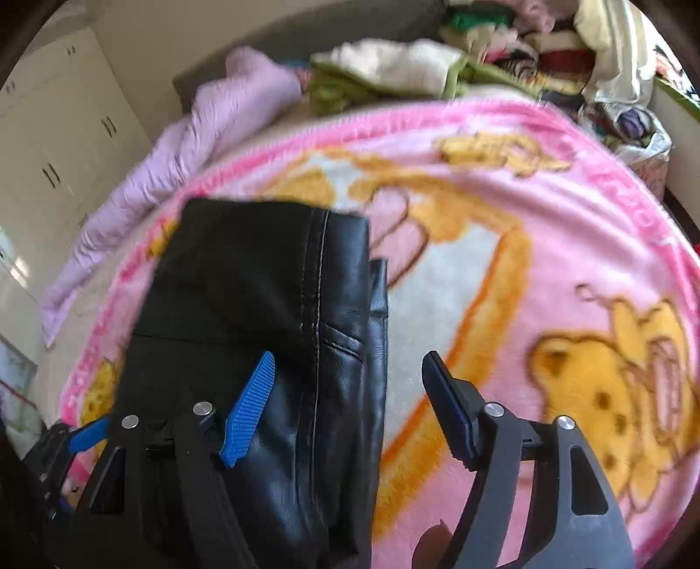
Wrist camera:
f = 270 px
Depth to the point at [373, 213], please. 0.311 m
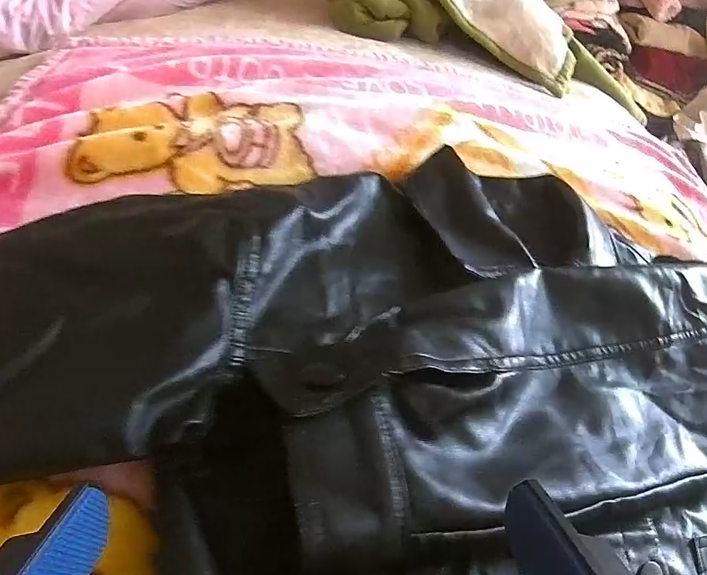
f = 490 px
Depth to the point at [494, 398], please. 0.232 m
